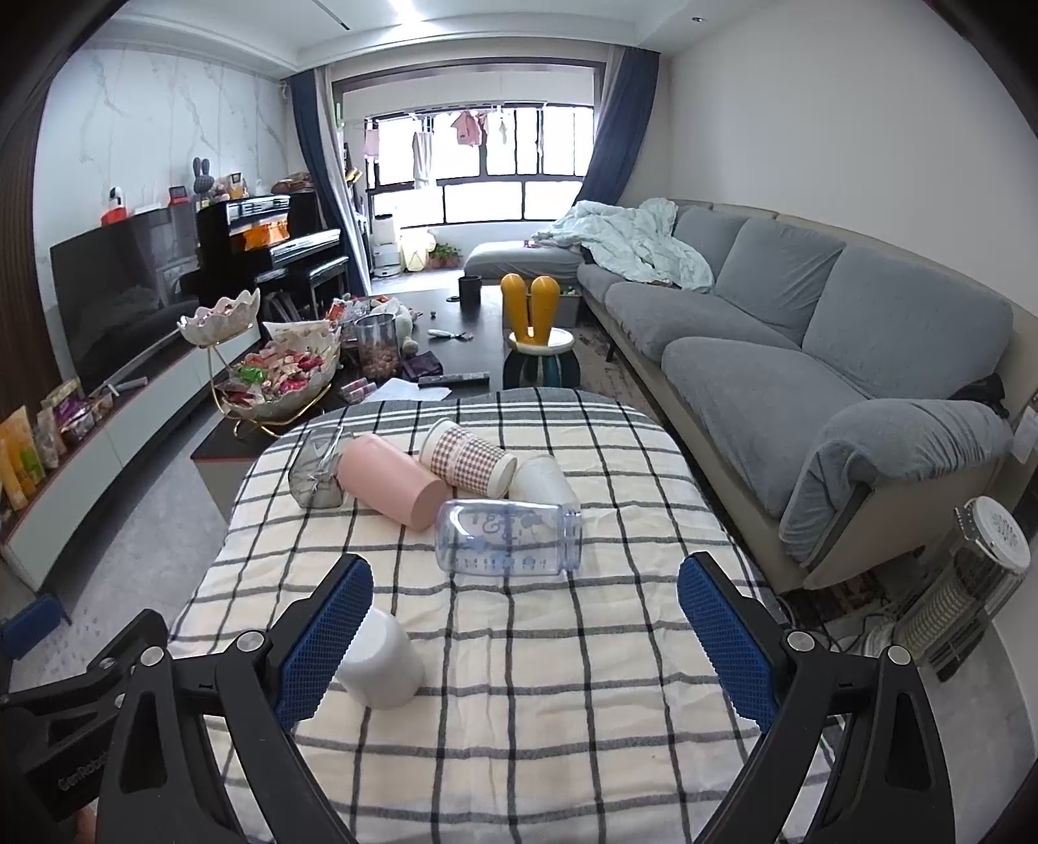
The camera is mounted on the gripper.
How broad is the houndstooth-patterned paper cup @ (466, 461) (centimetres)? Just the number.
5.8
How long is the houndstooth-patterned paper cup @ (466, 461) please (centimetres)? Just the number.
10.4
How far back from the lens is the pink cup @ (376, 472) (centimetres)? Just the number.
39.0
